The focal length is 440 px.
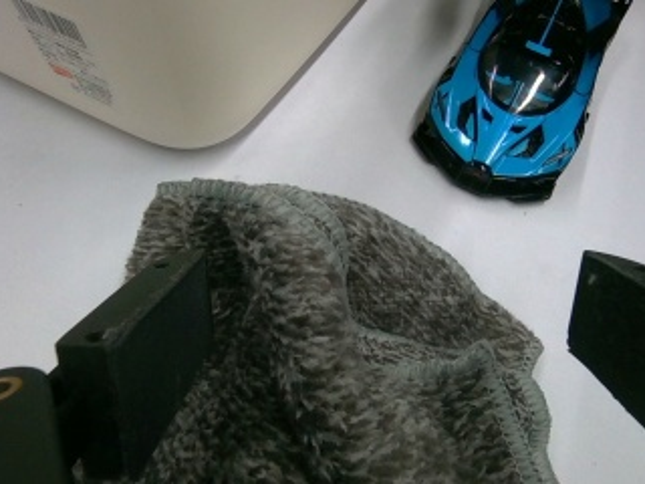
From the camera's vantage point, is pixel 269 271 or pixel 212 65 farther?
pixel 212 65

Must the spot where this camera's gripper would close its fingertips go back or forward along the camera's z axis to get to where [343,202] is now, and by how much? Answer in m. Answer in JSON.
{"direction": "forward", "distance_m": 0.036}

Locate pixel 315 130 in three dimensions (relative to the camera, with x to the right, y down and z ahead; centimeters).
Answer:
(-0.3, -5.2, 20.4)

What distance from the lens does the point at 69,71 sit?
16.2 cm

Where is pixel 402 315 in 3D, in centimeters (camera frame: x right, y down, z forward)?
(2.6, 2.4, 14.2)

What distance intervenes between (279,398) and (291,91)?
0.160 metres

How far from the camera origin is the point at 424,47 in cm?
23.5

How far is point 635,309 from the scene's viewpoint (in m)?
0.075

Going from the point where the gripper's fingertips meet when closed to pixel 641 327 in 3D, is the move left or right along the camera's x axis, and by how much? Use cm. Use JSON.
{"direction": "right", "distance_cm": 3.9}

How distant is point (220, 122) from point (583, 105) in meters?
0.158

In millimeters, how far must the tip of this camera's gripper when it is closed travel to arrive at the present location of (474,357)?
34

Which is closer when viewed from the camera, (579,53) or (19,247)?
(19,247)

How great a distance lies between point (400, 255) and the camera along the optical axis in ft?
0.471

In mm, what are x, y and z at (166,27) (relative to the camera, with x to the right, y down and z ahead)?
(-45, -62, 128)

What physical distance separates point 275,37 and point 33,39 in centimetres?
8.3

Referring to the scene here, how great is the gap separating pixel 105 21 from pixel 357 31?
0.146m

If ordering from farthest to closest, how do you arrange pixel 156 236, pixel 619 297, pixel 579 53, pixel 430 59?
pixel 430 59, pixel 579 53, pixel 156 236, pixel 619 297

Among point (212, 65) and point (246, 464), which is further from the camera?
point (212, 65)

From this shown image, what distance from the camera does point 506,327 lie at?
15.0cm

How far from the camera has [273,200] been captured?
10.2 cm

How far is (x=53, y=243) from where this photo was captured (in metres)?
0.172

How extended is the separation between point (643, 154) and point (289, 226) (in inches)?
8.05

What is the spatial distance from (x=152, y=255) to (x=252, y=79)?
3.11 inches

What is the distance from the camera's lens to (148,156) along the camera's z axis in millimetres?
193

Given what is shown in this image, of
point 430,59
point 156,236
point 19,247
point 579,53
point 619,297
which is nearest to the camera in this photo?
point 619,297

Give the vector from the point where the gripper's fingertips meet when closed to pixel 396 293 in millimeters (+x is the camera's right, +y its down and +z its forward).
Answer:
(6, 9, 28)

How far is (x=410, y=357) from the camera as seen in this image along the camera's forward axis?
128 millimetres
